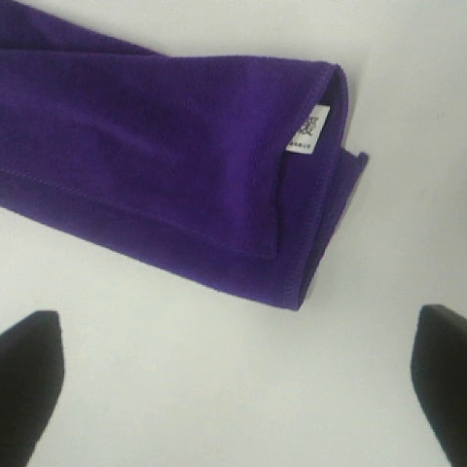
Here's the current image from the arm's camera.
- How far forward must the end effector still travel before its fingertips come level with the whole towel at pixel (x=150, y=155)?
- 13.1 centimeters.
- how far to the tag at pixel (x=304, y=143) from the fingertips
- 12.9 centimeters.
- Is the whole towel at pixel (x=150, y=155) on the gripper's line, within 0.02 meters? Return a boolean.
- False
